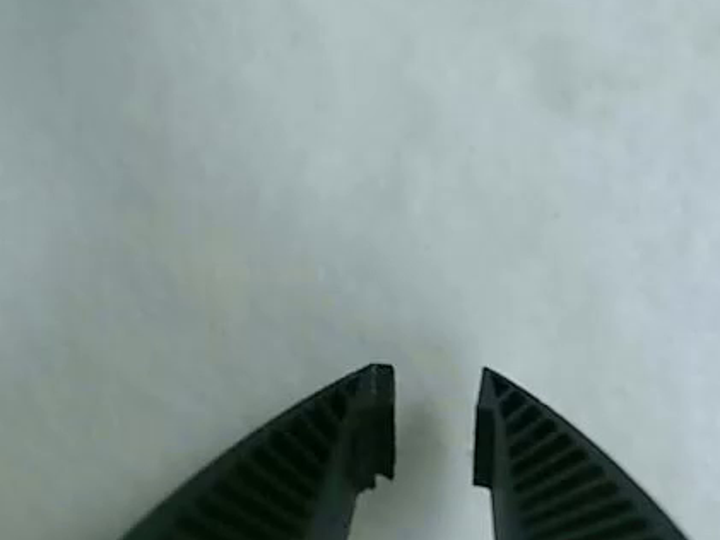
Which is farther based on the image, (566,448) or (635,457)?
(635,457)

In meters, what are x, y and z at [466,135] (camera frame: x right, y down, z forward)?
(0.020, -0.025, 0.144)

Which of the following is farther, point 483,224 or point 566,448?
point 483,224

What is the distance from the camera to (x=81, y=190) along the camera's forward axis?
0.484 feet

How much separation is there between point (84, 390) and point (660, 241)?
109 mm

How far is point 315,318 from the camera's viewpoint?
0.146 m

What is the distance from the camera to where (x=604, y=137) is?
0.142 metres

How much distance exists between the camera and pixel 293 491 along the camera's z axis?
0.103 m

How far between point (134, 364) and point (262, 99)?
54 mm

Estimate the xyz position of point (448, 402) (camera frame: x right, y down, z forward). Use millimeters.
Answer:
(17, 25, 145)

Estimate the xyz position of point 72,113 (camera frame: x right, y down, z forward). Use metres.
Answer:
(-0.052, -0.028, 0.147)

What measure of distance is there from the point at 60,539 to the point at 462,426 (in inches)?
2.95

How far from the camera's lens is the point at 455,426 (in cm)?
14.4

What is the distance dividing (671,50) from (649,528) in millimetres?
89

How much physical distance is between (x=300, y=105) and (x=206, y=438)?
64mm

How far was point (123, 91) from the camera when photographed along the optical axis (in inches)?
5.76

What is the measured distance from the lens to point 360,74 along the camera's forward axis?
0.143m

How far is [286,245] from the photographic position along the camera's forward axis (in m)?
0.144

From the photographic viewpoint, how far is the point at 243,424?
0.481ft

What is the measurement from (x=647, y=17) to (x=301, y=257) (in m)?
0.077

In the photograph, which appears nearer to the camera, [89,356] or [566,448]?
[566,448]
